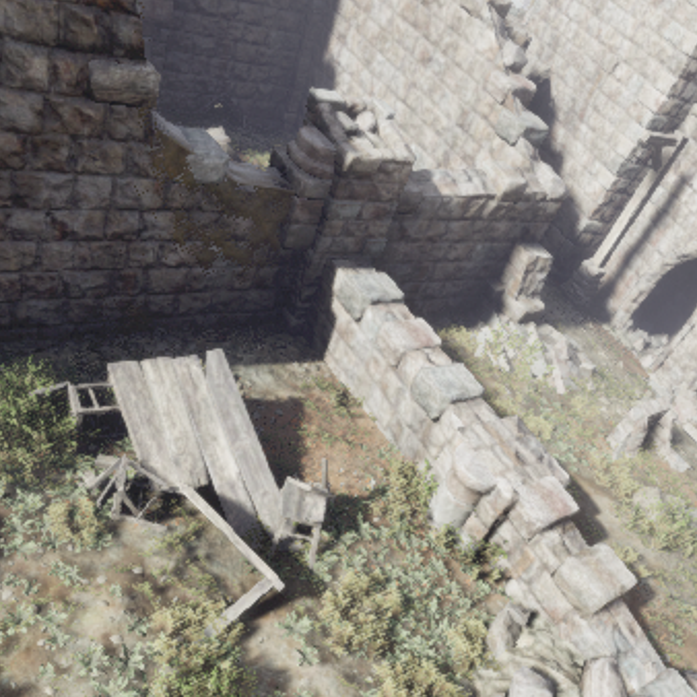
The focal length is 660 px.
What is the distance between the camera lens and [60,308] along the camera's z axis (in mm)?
10017

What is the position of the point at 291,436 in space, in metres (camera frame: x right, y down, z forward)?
(-0.83, 1.37, 9.99)

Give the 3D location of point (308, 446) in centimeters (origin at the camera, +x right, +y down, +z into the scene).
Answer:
(-57, 151, 982)

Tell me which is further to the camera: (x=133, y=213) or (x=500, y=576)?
(x=133, y=213)

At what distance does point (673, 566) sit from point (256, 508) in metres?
6.91

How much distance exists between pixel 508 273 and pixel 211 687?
10970mm

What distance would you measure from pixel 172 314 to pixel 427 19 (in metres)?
9.53

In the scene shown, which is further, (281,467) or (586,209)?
(586,209)

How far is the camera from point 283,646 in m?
7.05

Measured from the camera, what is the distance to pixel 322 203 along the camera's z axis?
35.7 feet

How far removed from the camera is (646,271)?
17.4 m

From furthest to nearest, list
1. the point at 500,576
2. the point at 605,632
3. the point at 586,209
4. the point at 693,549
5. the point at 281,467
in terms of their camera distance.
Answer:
the point at 586,209 → the point at 693,549 → the point at 281,467 → the point at 500,576 → the point at 605,632

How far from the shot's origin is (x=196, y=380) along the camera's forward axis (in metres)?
9.02

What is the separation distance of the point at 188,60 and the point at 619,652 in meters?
17.3

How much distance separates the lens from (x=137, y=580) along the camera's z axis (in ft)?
23.9

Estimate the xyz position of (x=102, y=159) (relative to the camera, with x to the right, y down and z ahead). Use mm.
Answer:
(-2997, -2241, 8947)

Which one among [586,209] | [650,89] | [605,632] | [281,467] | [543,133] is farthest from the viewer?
[586,209]

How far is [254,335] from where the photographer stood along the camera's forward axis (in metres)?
11.9

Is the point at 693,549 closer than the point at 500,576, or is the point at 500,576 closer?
the point at 500,576

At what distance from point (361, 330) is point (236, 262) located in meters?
2.26

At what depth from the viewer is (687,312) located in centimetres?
1973

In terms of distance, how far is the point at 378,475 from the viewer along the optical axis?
9780mm

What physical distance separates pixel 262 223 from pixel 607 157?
10.9 m
